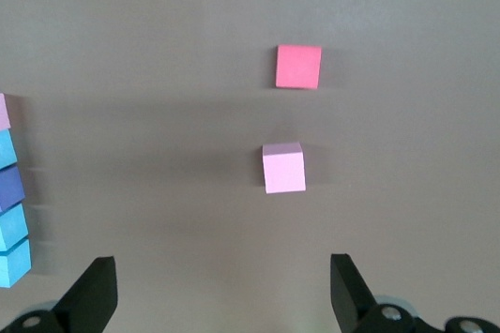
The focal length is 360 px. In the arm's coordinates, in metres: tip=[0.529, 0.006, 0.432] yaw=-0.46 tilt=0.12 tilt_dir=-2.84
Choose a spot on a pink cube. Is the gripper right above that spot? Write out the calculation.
Pink cube: pixel (281, 158)
Where the gripper would land: (261, 112)
Error right in the picture ≈ 0.032 m
Error up in the picture ≈ -0.060 m
Picture right, in the arm's axes = (cos(yaw), sin(yaw)) = (cos(-0.46), sin(-0.46)) = (0.896, -0.444)
Picture up, in the arm's axes = (-sin(yaw), cos(yaw)) = (0.444, 0.896)
Move = error right × picture right + error up × picture up = 0.032 × (0.896, -0.444) + (-0.060) × (0.444, 0.896) = (0.002, -0.068) m
Goal = tip + move = (0.529, 0.006) + (0.002, -0.068) = (0.531, -0.062) m
Distance to move = √(0.002² + (-0.068)²) = 0.068 m
Lined up (within 0.02 m)? 0.068 ≥ 0.02, so no
